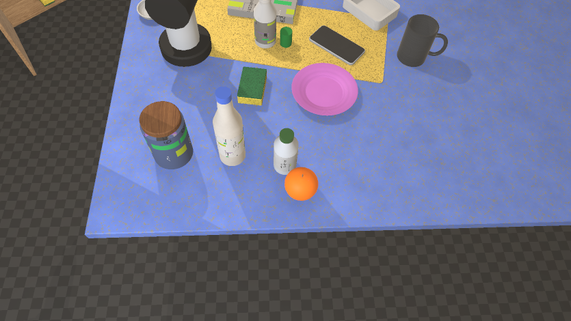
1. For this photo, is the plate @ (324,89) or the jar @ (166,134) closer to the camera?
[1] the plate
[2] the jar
[2]
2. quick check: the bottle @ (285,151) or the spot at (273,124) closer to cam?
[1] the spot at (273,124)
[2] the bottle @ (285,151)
[2]
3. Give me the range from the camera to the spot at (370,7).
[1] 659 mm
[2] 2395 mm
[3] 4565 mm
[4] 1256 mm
[4]
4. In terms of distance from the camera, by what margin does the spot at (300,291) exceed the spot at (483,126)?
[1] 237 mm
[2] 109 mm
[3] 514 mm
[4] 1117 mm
[3]
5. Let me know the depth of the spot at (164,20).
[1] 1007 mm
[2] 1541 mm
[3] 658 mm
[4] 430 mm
[1]
